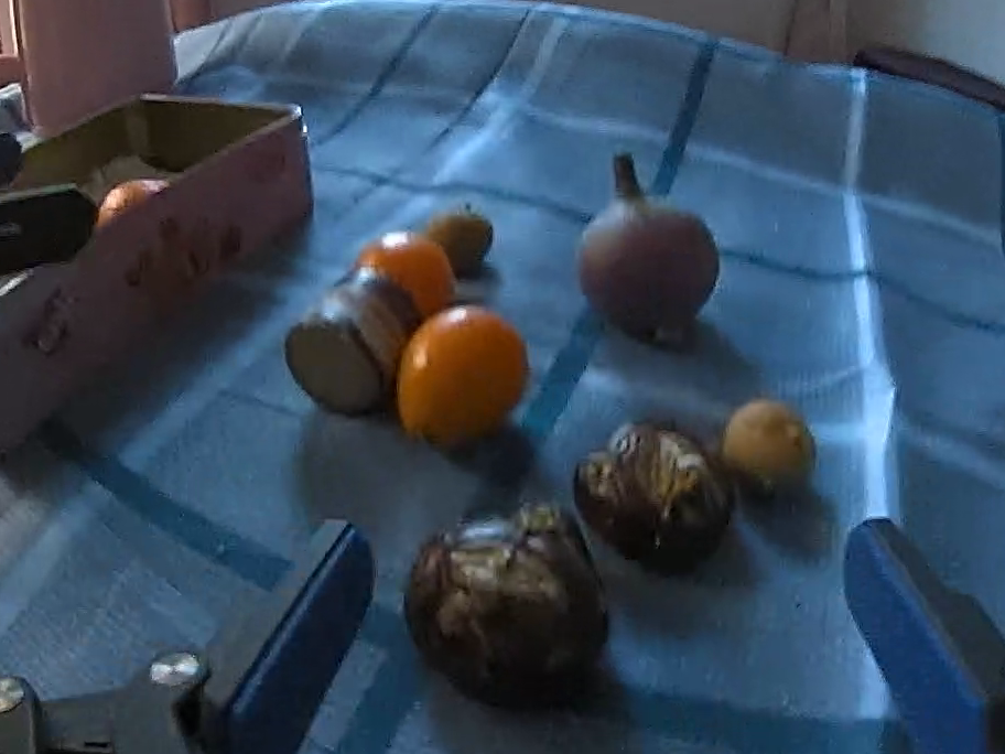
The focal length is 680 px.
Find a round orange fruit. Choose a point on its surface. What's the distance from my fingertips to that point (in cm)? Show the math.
Where the fingertips would meet: pixel (609, 530), depth ≈ 12.9 cm
Round orange fruit: pixel (462, 373), depth ≈ 17.4 cm
Ahead = object depth - fingertip depth = 17.4 - 12.9 = 4.5 cm
Right of the fingertips ≈ -3.8 cm
Down from the fingertips ≈ -2.9 cm
Distance = sqrt(ahead^2 + right^2 + down^2) = sqrt(4.5^2 + (-3.8)^2 + (-2.9)^2) = 6.6 cm
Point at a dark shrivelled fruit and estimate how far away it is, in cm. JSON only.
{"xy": [505, 602], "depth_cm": 12.1}
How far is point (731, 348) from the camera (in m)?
0.23
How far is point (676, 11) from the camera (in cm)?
181.3
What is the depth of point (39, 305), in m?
0.16
